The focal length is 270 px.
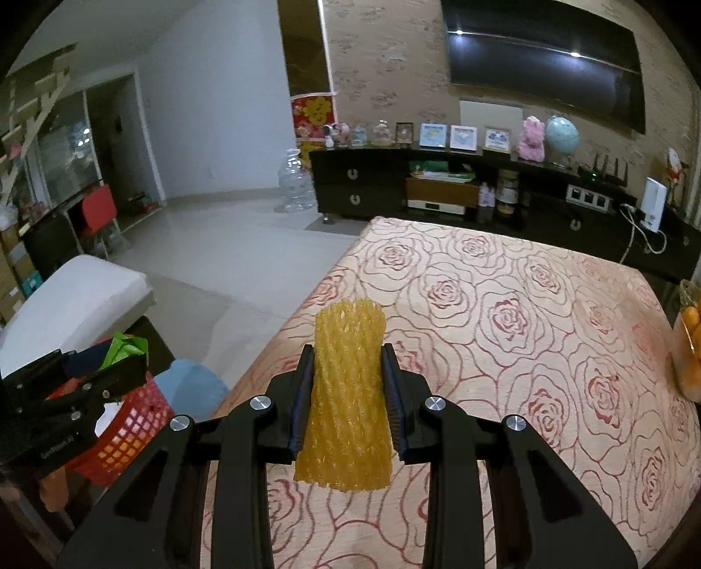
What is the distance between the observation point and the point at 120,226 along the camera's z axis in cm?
270.3

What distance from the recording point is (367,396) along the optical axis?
0.309 feet

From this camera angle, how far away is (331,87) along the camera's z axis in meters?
1.399

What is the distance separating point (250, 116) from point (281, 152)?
1.443 feet

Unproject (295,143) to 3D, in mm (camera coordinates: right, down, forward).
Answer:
(-378, -1066, 1750)

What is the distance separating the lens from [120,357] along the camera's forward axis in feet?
0.424

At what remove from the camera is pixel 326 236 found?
143.2 cm

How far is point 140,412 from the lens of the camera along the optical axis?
18.6cm

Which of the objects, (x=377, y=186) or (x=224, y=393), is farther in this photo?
(x=377, y=186)

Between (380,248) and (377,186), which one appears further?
(377,186)

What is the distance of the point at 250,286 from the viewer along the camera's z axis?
1146 millimetres

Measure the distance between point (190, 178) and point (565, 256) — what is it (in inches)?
127.98

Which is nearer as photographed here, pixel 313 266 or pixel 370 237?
pixel 370 237

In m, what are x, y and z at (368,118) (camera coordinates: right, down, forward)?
(0.130, -1.079, 1.468)

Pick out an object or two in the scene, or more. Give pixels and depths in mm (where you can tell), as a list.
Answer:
- rose-patterned tablecloth (504, 315): 309 mm
- yellow foam net sleeve (346, 398)
- red mesh basket (127, 433)

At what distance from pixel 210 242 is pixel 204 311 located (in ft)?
2.534

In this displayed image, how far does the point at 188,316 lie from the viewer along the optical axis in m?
1.029

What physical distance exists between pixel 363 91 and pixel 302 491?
1842 millimetres
